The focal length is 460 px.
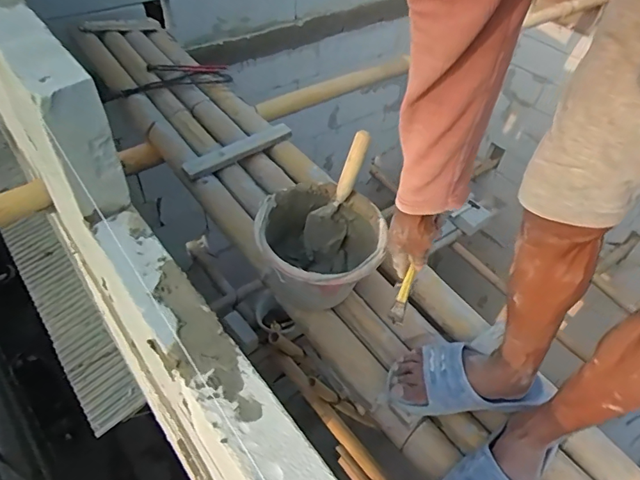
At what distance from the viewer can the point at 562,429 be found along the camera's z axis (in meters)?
0.645

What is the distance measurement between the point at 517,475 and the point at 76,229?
0.858m

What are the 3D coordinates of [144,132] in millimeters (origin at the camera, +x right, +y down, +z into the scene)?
(-494, -302, 1290)

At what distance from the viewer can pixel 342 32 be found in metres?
2.179

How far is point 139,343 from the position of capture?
0.857 m

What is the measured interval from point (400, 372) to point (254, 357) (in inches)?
58.45

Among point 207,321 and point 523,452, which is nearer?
point 207,321

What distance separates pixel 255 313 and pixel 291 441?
6.242 feet

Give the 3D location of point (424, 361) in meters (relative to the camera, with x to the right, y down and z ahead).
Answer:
(0.175, 0.204, 0.771)

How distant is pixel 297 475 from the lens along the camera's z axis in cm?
46.1

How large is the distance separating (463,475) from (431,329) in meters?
0.275

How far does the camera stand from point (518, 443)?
0.668 m

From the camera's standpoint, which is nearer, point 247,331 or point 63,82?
point 63,82

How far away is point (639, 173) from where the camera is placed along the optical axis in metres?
0.412

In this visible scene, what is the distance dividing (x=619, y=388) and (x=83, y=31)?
154.9 cm

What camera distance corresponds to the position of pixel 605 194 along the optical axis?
1.393 ft

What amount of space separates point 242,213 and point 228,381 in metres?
0.614

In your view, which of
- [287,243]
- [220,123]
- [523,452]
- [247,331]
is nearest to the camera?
[523,452]

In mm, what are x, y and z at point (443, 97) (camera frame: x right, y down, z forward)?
(115, -132, 425)

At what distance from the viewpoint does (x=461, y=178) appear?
1.700 feet

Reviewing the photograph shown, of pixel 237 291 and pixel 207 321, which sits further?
pixel 237 291

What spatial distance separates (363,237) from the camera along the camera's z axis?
91.1 centimetres

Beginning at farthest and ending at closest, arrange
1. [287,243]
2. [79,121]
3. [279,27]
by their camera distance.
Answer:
1. [279,27]
2. [287,243]
3. [79,121]
